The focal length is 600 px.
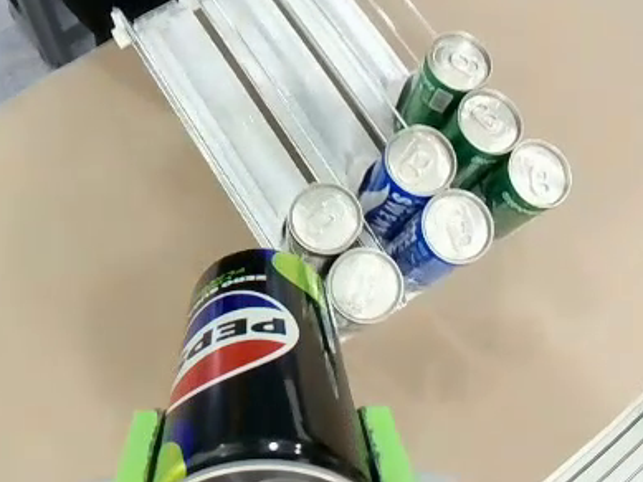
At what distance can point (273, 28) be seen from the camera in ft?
1.876

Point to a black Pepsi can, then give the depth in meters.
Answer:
(250,367), 0.128 meters

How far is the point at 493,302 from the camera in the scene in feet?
1.772

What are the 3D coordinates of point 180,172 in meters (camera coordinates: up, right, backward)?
(0.064, -0.129, -0.536)

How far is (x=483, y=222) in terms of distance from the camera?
0.405 m

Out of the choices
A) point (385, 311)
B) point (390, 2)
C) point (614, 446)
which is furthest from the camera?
point (614, 446)

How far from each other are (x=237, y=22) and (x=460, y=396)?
1.382 feet

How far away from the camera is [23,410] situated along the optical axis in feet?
1.557

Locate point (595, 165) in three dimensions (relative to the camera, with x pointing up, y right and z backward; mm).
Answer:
(80, 292, -583)

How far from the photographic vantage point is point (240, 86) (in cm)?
55.5

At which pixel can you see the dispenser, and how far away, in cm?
(230, 99), 55.1 cm

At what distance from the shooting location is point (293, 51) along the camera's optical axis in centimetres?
56.8

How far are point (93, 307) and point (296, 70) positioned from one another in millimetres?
296

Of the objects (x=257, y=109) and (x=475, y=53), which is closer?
(x=475, y=53)

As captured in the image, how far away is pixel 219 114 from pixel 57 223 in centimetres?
18.4

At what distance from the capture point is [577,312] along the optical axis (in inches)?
21.53

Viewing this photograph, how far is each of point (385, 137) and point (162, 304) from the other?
10.08 inches

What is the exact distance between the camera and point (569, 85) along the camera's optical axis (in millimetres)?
601

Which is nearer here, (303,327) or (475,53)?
(303,327)
